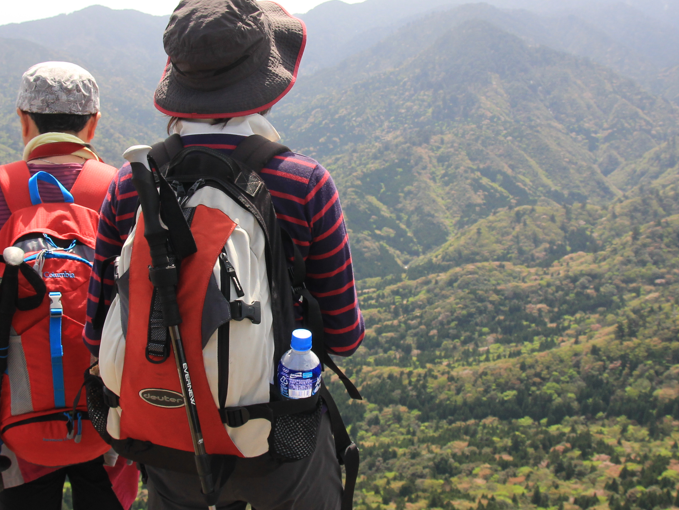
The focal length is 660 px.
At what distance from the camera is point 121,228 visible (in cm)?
249

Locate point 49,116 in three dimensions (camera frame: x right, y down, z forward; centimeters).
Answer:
(-139, -66, 311)

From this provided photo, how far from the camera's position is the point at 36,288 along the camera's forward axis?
280 cm

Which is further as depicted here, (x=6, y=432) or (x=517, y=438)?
(x=517, y=438)

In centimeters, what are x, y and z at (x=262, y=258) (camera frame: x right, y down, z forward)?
(-26, 1, 216)

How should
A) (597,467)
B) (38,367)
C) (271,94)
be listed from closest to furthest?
(271,94)
(38,367)
(597,467)

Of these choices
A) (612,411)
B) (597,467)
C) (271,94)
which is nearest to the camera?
(271,94)

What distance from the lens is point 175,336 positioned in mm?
2025

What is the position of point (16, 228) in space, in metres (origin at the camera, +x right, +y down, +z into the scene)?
(-1.45, -0.12, 2.92)

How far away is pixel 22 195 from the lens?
3037 millimetres

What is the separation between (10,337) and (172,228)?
1280mm

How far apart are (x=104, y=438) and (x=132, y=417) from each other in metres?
0.39

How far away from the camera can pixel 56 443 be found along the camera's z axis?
9.51ft

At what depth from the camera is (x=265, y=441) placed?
7.10ft

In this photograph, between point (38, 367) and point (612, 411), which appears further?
point (612, 411)

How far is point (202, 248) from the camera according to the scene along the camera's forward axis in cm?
206

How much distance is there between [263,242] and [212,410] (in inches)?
22.1

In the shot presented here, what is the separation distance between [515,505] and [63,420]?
62.9 metres

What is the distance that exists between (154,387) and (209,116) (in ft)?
3.04

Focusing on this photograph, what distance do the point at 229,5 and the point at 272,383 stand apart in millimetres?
1287

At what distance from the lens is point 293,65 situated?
254 centimetres

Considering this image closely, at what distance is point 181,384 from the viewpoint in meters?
2.10
